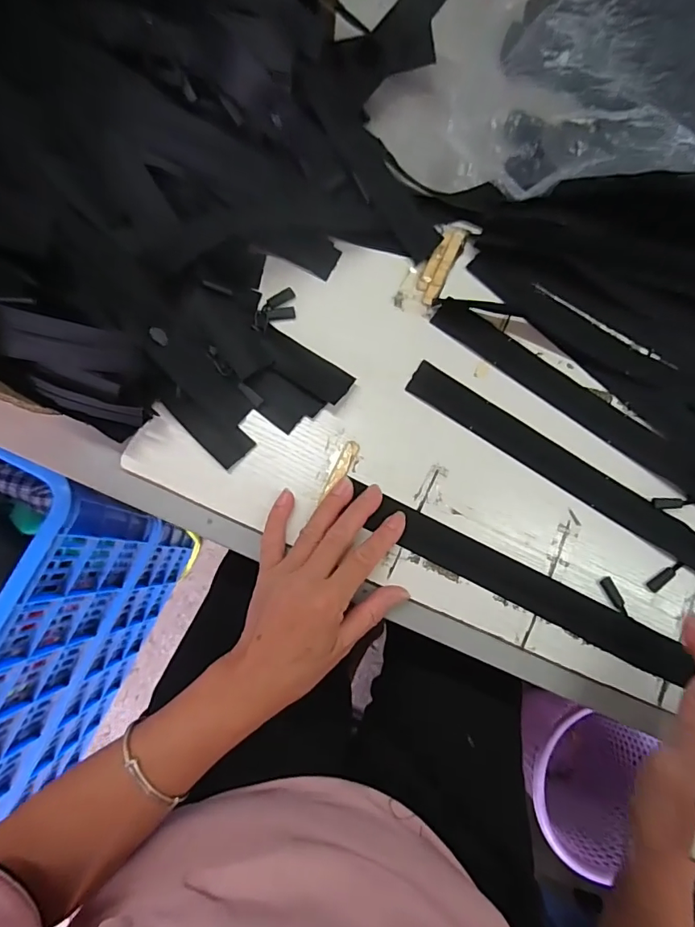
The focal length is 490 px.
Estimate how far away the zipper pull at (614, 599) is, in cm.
38.1
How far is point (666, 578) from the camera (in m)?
0.38
